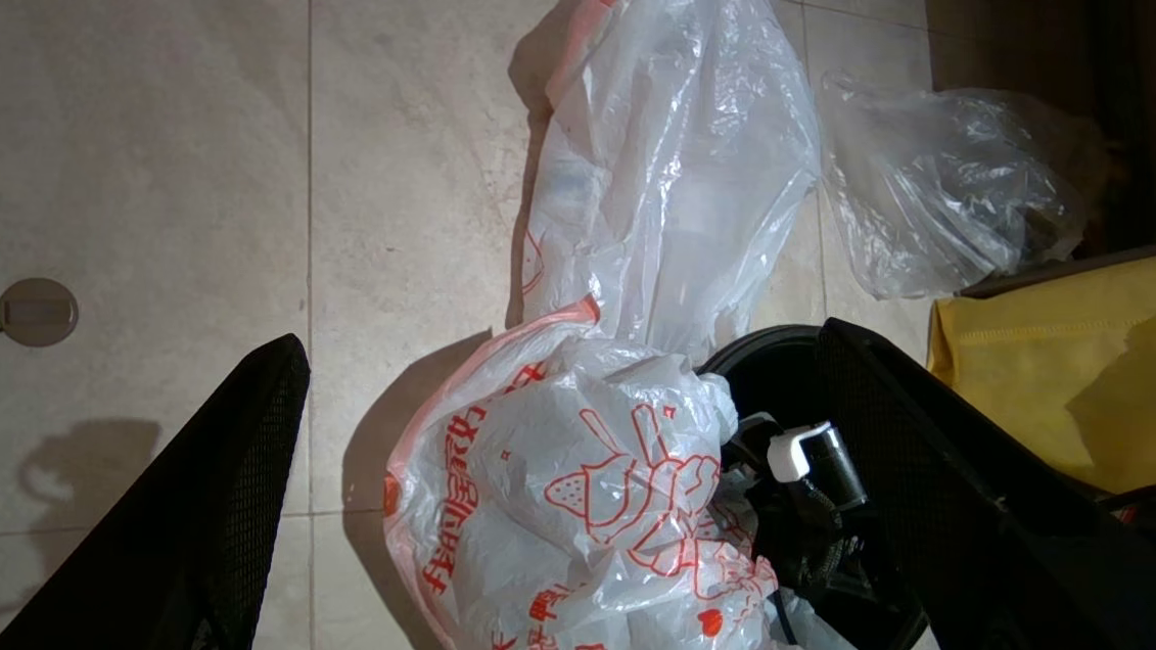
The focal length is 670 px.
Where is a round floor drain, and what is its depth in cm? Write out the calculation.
Position in the image: (36, 305)
Edges: (37, 278), (37, 345)
Size in pixels = 345 − 278 = 67 px
True size ≈ 5.7 cm
Depth = focal length × true size / size in pixels = 670 × 5.7 / 67 = 57.0 cm
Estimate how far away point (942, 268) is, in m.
0.81
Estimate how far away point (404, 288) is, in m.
0.66
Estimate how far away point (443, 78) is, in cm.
68.6
